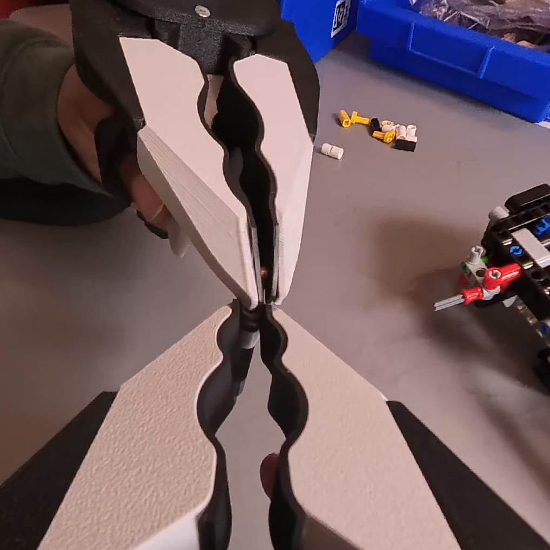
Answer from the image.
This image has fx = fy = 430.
How far away does the spot at pixel (148, 508) sit from the point where this was shot? Roughly is fine. Spell it out. Answer: sixty-four millimetres
What distance separates the spot at pixel (429, 300) from the camera? Roughly is fine. Spell it out. Answer: two hundred sixty-four millimetres
Depth reading at the spot at pixel (243, 255)? Roughly is fine. Spell it out. Answer: one hundred thirty-one millimetres
